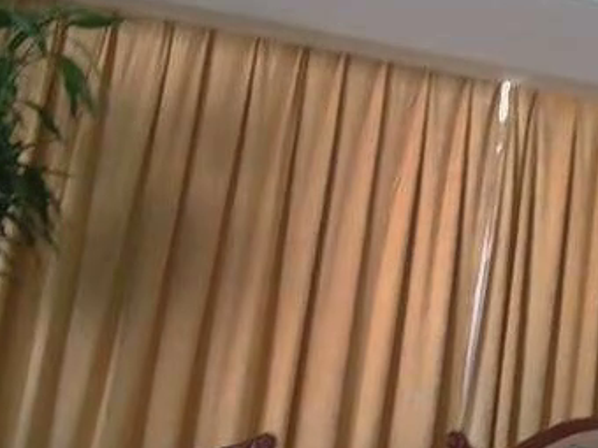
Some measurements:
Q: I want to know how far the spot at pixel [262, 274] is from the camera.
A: 8.6 feet
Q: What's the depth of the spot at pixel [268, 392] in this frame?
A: 8.3 feet
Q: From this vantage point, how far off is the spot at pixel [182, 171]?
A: 8.8 feet
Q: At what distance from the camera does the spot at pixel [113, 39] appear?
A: 8.9 feet
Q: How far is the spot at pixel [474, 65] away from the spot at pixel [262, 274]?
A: 3.8 feet
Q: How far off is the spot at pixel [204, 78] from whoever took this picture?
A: 9.1 feet
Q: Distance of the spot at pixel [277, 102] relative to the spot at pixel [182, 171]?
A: 1.5 feet
